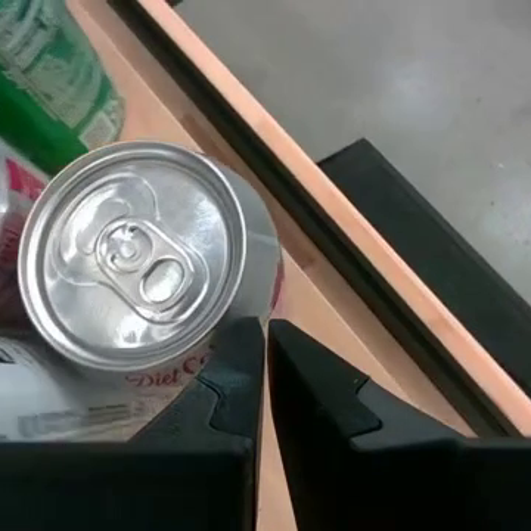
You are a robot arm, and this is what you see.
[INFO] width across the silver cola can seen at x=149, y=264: 59 mm
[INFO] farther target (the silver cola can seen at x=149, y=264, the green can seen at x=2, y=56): The green can
